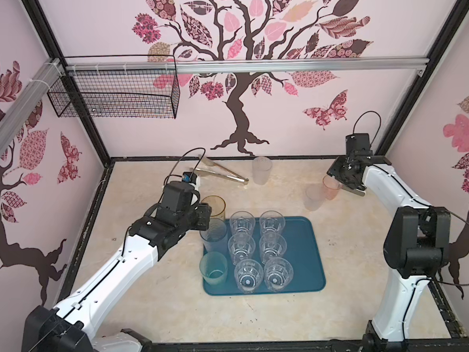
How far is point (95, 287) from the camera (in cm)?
45.4
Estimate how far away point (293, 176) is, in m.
1.173
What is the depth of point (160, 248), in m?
0.554
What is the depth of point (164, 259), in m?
0.941
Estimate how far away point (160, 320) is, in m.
0.834
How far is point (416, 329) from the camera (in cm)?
81.7
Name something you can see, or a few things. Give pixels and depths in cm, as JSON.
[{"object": "green plastic cup", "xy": [213, 265], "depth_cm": 86.8}, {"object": "clear glass back tall", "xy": [262, 166], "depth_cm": 112.3}, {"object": "clear tumbler glass", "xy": [270, 245], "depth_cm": 94.2}, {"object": "clear glass", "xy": [278, 273], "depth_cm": 89.8}, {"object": "clear glass near pink", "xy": [242, 222], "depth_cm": 100.8}, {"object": "grey blue plastic cup", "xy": [213, 240], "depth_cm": 92.6}]
